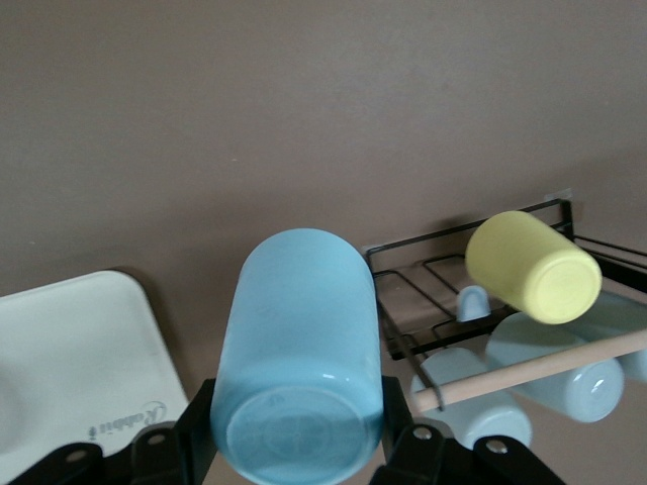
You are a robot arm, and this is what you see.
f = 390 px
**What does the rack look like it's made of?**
It looks like black metal wire, with a wooden rod along the front.

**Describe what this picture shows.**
A robot gripper is by a large light blue cup, with a black wire rack holding a yellow cup and more pale blue cups to the right and a white board-like item to the left.

**what is distance of point x=115, y=282 to the camera
I need it in inches. Round it. Number only.**
15

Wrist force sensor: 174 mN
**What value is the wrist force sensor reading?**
174 mN

**Which sits closer to the camera, point x=417, y=313 or the light blue cup at pixel x=298, y=349, in this frame?**
light blue cup at pixel x=298, y=349

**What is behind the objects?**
There is a plain, brownish-grey surface that looks like a wall.

**distance camera point x=393, y=396
I need it in inches. Round it. Number only.**
5

**Between point x=115, y=282 and the light blue cup at pixel x=298, y=349, what's the distance? I need it in inches. Round it. Number only.**
13

